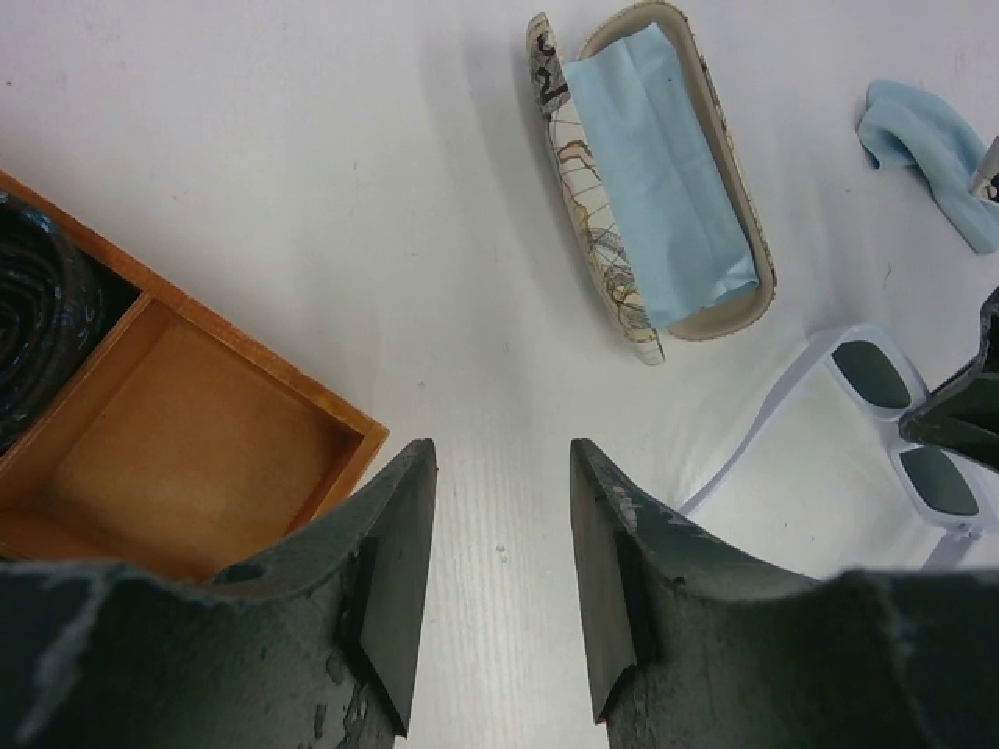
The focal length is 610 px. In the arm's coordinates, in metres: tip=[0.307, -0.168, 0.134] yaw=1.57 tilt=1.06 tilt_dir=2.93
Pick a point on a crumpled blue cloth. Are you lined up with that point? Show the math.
Crumpled blue cloth: pixel (937, 149)
Where the gripper would land if lowered vertically: (403, 455)
Gap right in the image ~ 0.330 m
Gap up in the image ~ 0.190 m
Image right, in the arm's axes = (cos(yaw), sin(yaw)) = (cos(1.57), sin(1.57)) = (0.001, 1.000)
Image up, in the arm's axes = (-sin(yaw), cos(yaw)) = (-1.000, 0.001)
Move = gap right * image right + gap up * image up = 0.330 * (0.001, 1.000) + 0.190 * (-1.000, 0.001) = (-0.190, 0.330) m
New position = tip + move = (0.307, -0.168) + (-0.190, 0.330) = (0.117, 0.162) m
Distance to move = sqrt((-0.190)**2 + 0.330**2) = 0.381 m
Lined up (within 0.02 m)? 0.381 >= 0.02, so no
